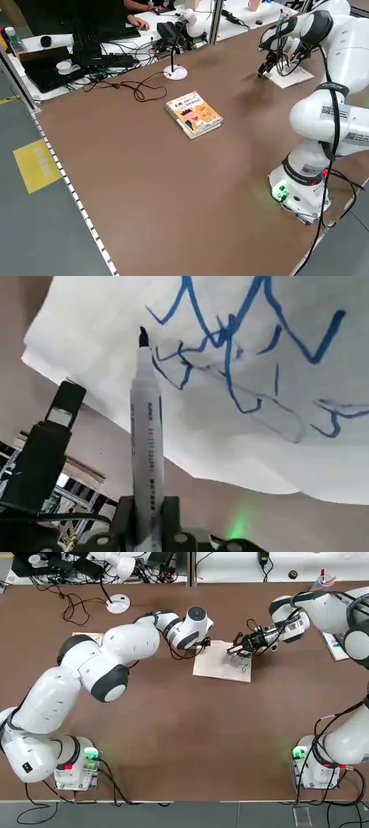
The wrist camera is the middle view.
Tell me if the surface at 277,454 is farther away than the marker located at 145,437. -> Yes.
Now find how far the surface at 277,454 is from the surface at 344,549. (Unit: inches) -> 9.6 in.
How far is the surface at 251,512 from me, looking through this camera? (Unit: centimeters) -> 41.5 cm.
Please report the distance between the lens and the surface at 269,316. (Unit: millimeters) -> 108 mm.
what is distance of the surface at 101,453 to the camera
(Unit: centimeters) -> 52.1 cm.
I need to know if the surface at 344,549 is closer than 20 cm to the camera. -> No.
